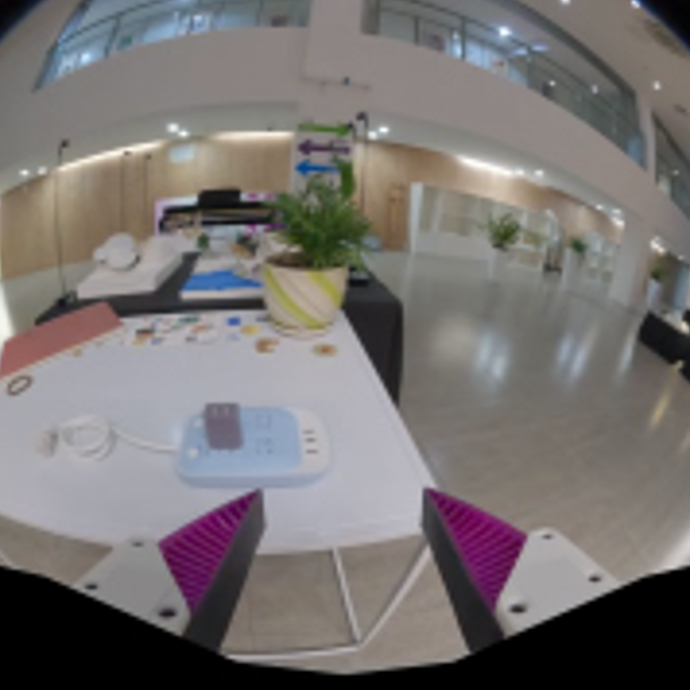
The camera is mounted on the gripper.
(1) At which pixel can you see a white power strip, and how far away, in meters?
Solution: (253, 439), 0.37 m
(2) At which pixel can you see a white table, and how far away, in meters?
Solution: (145, 486), 0.31 m
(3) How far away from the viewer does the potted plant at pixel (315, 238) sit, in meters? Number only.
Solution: 0.60
